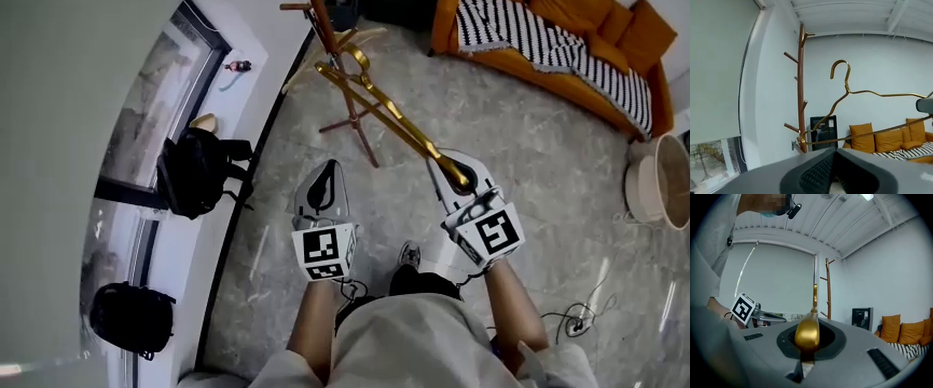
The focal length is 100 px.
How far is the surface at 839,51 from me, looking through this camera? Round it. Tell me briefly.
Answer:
1.83 m or so.
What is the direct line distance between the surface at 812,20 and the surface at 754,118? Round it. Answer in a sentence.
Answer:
My estimate is 2.04 m.
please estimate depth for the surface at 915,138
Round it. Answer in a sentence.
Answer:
I'd estimate 1.01 m.
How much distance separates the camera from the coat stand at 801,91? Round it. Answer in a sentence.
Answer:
The coat stand at 801,91 sits about 0.54 m away.
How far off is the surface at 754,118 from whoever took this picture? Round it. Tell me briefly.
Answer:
Roughly 0.87 m from the viewpoint.
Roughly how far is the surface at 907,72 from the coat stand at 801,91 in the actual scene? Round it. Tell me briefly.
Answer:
Looks like 2.18 m.
